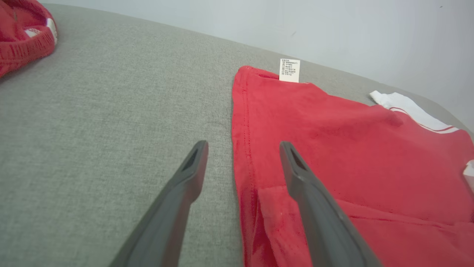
> Could you estimate how far the red garment at (387, 164) is from the camera?
[A] 20cm [B] 9cm
A
> What is the direct line distance between the label at (289, 64) and the red garment at (387, 164)?
[A] 11cm [B] 17cm [C] 41cm [D] 26cm
B
> Give me the depth of the label at (289, 64).
[A] 60cm [B] 22cm [C] 37cm [D] 99cm
B
